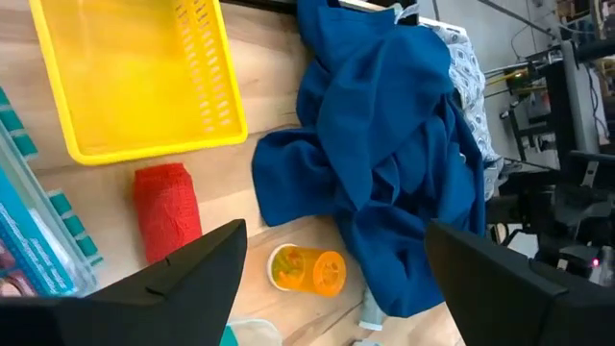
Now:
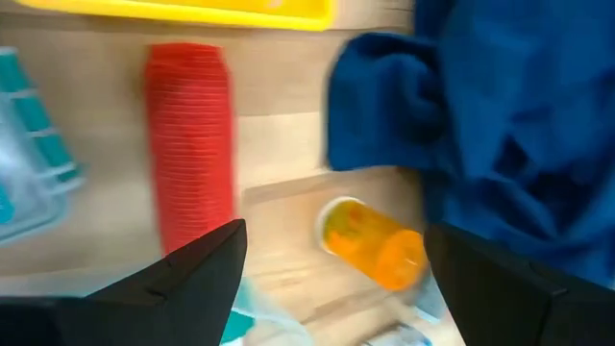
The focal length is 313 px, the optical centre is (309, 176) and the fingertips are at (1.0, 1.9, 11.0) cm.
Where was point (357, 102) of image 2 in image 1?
[275, 176]
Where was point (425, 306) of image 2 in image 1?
[368, 318]
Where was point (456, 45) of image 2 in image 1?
[326, 130]
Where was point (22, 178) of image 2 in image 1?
[75, 266]
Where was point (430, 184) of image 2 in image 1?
[341, 222]
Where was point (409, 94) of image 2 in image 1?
[308, 165]
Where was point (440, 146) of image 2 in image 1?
[338, 193]
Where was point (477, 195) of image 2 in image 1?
[373, 220]
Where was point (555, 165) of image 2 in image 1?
[411, 188]
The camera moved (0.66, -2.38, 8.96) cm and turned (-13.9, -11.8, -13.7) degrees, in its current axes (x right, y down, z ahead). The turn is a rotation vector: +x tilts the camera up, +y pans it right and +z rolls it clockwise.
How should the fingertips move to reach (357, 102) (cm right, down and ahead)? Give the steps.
Same point in image 1: (275, 176)
Lens distortion: small
Corrected for the turn = (275, 176) rotated by (13.9, 11.8, 13.7) degrees = (350, 98)
Parallax in x = 350 − 357 = -7 px, too small to triangulate
Depth ≈ 20.8 cm
Right of the camera = (x − centre x) × depth ÷ focal length = (357 − 309) × 20.8 ÷ 313 = 3.2 cm
Down from the camera = (y − centre y) × depth ÷ focal length = (102 − 176) × 20.8 ÷ 313 = -4.9 cm
Offset = (right, down, depth) − fingertips = (3.2, -4.9, 20.8) − (1.0, 1.9, 11.0) = (2.2, -6.8, 9.8) cm
Would the fingertips close on that exact spot? no
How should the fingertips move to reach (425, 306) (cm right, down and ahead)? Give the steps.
Same point in image 1: (368, 318)
Lens distortion: small
Corrected for the turn = (368, 318) rotated by (13.9, 11.8, 13.7) degrees = (404, 256)
Parallax in y = 256 − 306 = -50 px
Pixels from centre = 256 − 176 = 80 px
Depth = (focal length × move down − pixels from centre × move ahead) ÷ parallax = (313 × (-2.38) − 80 × 8.96) ÷ (-50) = (-744.94 − 716.8) ÷ (-50) = -1461.74 ÷ (-50) = 29.2 cm
Right of the camera = (x − centre x) × depth ÷ focal length = (425 − 309) × 29.2 ÷ 313 = 10.8 cm
Down from the camera = (y − centre y) × depth ÷ focal length = (306 − 176) × 29.2 ÷ 313 = 12.1 cm
Offset = (right, down, depth) − fingertips = (10.8, 12.1, 29.2) − (1.0, 1.9, 11.0) = (9.8, 10.2, 18.2) cm
Would the fingertips close on that exact spot? no
